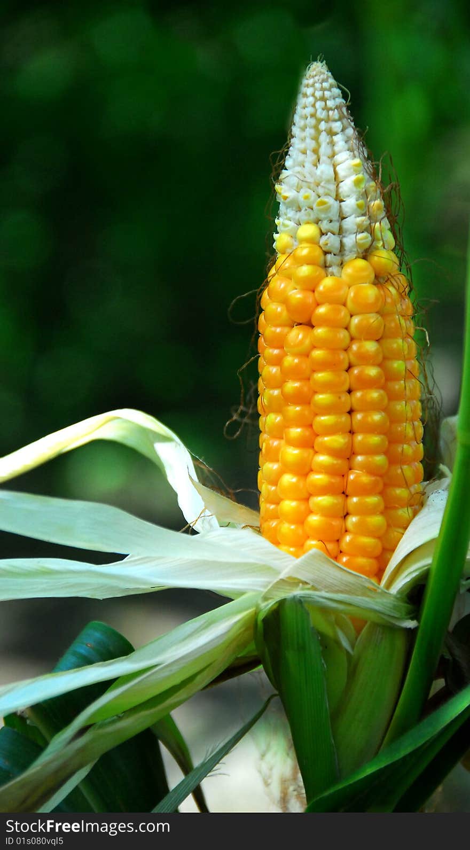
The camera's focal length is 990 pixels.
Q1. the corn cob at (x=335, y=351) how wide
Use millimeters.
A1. 45 millimetres.

